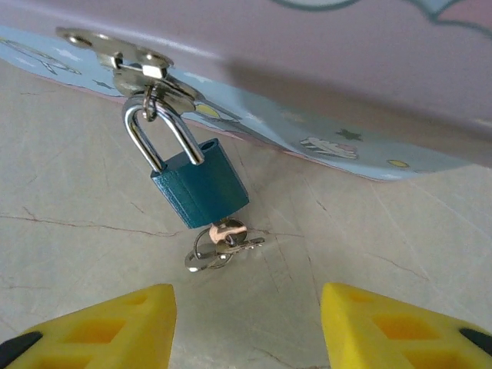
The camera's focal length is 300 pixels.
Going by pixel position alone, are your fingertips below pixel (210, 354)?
No.
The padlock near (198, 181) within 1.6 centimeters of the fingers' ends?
no
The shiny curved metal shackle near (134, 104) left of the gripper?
yes
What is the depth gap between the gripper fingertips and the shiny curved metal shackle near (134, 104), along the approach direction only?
About 14 millimeters.
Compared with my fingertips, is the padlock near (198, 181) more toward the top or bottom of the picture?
Top.
